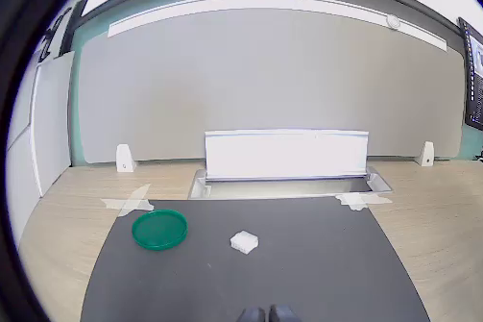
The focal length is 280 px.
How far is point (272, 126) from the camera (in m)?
0.499
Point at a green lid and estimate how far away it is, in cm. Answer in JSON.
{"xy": [159, 230], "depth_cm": 33.0}
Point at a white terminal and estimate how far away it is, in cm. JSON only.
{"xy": [245, 240], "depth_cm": 31.5}
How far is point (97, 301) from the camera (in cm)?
18.6
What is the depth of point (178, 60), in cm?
42.5
